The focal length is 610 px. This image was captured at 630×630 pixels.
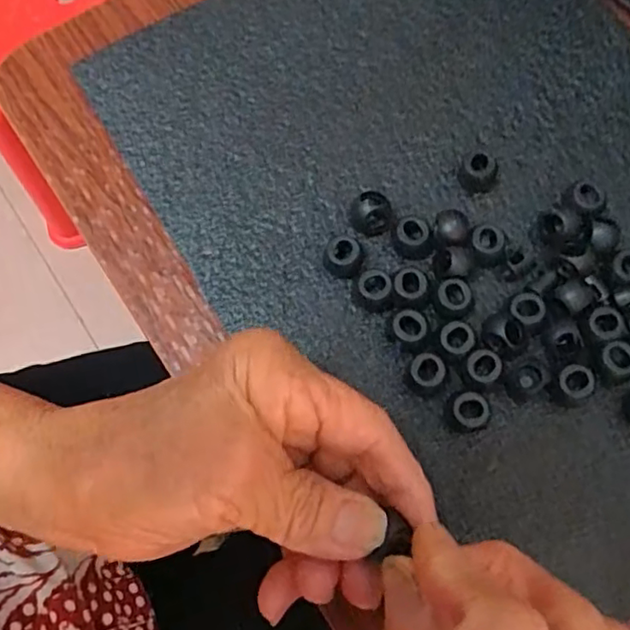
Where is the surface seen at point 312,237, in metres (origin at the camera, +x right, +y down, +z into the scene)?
(-0.001, -0.035, 0.275)

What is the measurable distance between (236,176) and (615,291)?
0.174 metres

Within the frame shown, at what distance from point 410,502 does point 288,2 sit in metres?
0.256

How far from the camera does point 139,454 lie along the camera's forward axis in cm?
16.8

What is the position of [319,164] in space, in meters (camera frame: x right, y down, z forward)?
(0.002, -0.071, 0.287)

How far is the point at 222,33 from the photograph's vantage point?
30.9 cm

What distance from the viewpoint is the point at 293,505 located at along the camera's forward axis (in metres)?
0.182

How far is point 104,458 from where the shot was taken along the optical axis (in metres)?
0.169

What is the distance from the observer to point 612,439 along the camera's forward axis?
0.246 metres

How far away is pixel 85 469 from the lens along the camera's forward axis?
170 mm

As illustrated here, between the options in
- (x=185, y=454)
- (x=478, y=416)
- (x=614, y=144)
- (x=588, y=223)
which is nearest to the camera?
(x=185, y=454)

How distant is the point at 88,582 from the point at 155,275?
0.151 meters

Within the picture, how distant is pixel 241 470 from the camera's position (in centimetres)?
17.2

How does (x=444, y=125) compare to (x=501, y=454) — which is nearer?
(x=501, y=454)

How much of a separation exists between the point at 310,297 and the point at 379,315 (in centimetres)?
3.1

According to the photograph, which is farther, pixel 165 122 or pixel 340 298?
pixel 165 122

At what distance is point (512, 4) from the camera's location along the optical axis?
31.7 centimetres

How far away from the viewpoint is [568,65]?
304 millimetres

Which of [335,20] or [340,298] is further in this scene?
[335,20]

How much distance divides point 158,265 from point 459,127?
0.157 metres

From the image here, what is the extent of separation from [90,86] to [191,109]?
0.052 m

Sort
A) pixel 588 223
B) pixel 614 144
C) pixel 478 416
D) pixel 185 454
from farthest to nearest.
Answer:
pixel 614 144 > pixel 588 223 > pixel 478 416 > pixel 185 454

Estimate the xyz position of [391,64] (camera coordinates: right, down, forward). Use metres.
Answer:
(0.038, -0.125, 0.304)
